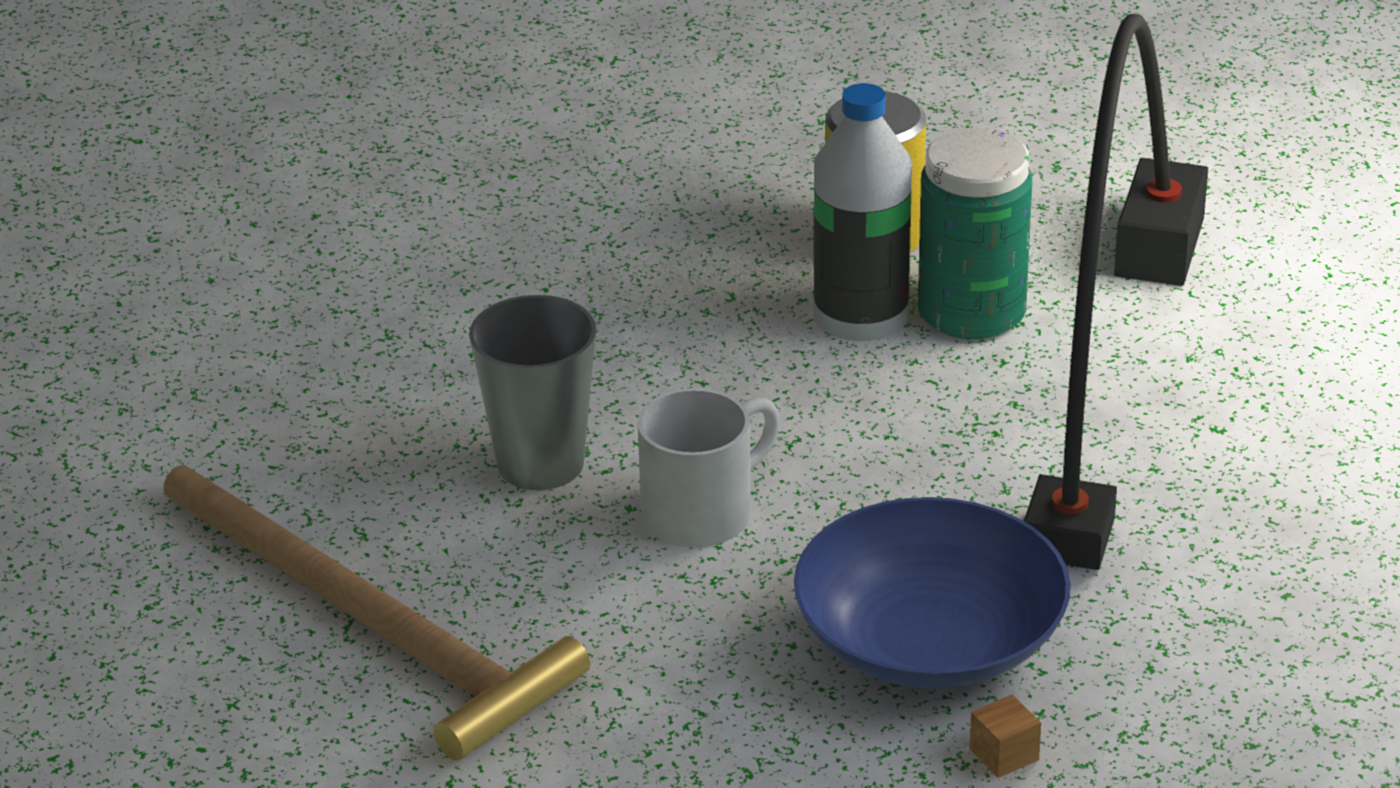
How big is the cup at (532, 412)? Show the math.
Real size ≈ 13.1 cm
Edges: (532, 295), (532, 489)
Size in the image = 489 - 295 = 194 px
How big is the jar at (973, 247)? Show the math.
Real size ≈ 15.1 cm
Edges: (969, 338), (979, 128)
Size in the image = √((979 - 969)² + (338 - 128)²) = 210 px
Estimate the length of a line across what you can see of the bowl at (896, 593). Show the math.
Real size ≈ 17.3 cm
Edges: (795, 593), (1069, 593)
Size in the image = 1069 - 795 = 274 px
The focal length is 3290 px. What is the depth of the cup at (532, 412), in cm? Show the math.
Depth = focal length × real size / size in the image = 3290 × 13.1 / 194 = 222.2 cm
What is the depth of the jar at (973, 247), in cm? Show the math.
Depth = focal length × real size / size in the image = 3290 × 15.1 / 210 = 236.6 cm
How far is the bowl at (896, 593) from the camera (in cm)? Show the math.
Depth = focal length × real size / size in the image = 3290 × 17.3 / 274 = 207.7 cm
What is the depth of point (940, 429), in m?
2.279
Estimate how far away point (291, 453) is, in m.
2.271
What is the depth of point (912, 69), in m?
2.672
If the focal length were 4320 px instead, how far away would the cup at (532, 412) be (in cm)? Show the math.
Depth = focal length × real size / size in the image = 4320 × 13.1 / 194 = 291.7 cm
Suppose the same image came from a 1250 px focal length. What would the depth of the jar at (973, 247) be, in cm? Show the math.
Depth = focal length × real size / size in the image = 1250 × 15.1 / 210 = 89.9 cm
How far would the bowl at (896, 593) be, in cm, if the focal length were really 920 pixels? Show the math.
Depth = focal length × real size / size in the image = 920 × 17.3 / 274 = 58.1 cm
